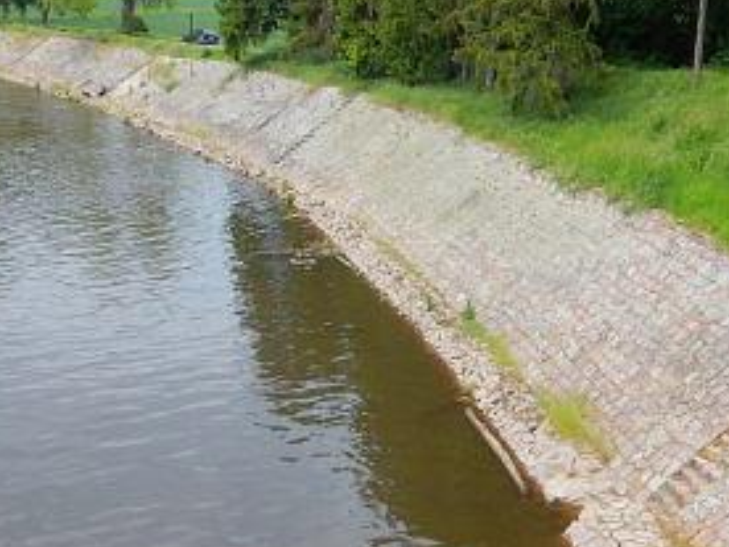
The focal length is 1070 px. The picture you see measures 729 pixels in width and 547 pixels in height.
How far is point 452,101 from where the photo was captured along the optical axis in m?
39.0

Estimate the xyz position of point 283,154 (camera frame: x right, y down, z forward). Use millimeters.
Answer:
(-3467, -5106, 46613)

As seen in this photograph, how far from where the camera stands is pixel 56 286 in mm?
29945

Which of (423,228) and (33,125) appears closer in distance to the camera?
(423,228)

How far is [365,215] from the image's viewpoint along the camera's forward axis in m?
37.0

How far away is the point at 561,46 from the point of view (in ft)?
110

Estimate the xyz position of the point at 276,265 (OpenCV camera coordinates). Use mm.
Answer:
(-2647, -225, 32234)

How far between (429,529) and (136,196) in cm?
2745

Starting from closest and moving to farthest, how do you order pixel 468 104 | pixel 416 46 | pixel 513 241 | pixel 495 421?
1. pixel 495 421
2. pixel 513 241
3. pixel 468 104
4. pixel 416 46

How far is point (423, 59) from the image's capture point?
44833mm

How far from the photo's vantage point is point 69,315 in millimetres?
27371

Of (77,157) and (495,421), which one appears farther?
(77,157)

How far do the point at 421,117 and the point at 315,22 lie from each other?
1859 centimetres

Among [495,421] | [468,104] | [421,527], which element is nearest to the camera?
[421,527]

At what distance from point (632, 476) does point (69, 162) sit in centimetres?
3672

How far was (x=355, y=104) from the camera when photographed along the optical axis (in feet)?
150

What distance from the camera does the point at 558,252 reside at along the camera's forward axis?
26.2m

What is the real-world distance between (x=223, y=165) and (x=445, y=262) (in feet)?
68.9

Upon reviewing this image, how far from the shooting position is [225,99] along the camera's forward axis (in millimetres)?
57110

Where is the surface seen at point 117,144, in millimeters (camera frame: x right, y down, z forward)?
(-12205, -6373, 53654)

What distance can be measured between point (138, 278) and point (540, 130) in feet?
42.2

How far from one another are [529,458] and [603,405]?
6.20 feet

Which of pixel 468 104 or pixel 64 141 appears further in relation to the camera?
pixel 64 141
